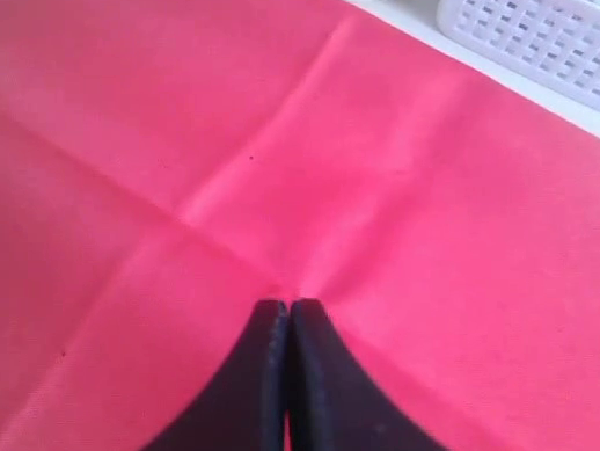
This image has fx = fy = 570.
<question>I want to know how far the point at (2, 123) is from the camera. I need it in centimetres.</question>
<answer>23.4</answer>
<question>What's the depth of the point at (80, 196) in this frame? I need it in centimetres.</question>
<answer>22.3</answer>
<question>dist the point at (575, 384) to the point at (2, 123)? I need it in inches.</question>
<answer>9.6</answer>
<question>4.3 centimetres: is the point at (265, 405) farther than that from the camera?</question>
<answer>yes</answer>
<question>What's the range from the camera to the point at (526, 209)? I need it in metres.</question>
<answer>0.247</answer>
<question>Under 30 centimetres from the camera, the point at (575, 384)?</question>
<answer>yes</answer>
